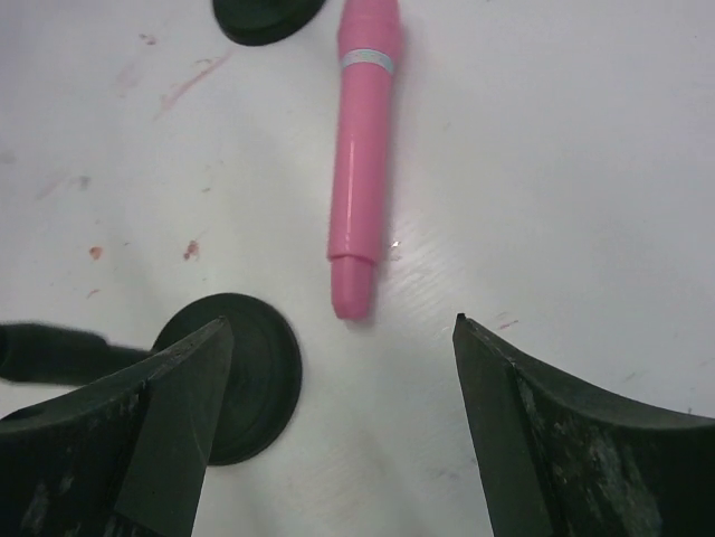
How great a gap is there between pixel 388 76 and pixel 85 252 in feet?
0.916

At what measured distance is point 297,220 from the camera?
31.3 centimetres

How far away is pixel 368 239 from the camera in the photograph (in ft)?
0.865

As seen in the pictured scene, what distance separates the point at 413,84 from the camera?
32.0 centimetres

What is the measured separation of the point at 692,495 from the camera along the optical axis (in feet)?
0.156

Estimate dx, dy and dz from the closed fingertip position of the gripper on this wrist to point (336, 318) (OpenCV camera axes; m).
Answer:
(-0.009, 0.011, 0.134)

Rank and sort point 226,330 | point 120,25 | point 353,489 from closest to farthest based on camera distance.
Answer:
point 226,330 → point 353,489 → point 120,25

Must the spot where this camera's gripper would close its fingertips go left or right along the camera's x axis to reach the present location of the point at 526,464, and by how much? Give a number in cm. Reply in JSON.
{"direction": "right", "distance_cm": 3.9}

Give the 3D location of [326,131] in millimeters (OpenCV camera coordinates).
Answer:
(-25, -104, 329)

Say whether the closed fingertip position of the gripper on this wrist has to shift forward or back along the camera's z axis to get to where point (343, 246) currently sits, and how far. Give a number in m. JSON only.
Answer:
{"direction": "forward", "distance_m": 0.114}

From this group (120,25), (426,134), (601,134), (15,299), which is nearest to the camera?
(601,134)

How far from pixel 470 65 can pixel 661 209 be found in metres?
0.159

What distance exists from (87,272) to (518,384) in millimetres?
365

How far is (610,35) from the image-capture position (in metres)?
0.289

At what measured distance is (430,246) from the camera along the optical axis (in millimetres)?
281

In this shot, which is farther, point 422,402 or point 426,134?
point 426,134

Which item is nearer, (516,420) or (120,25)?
(516,420)

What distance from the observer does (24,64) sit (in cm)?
45.9

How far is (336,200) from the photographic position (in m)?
0.274

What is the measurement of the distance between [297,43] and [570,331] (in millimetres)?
304

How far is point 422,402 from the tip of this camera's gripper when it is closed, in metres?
0.127

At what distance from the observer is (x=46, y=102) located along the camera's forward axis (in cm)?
43.0

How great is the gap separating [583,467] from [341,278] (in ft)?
0.676

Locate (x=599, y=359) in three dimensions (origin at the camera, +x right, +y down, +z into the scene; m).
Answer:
(0.130, 0.048, 0.236)

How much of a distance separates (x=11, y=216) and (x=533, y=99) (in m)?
0.452

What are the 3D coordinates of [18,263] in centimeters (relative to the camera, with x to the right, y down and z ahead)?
(-29.7, -0.6, 37.6)
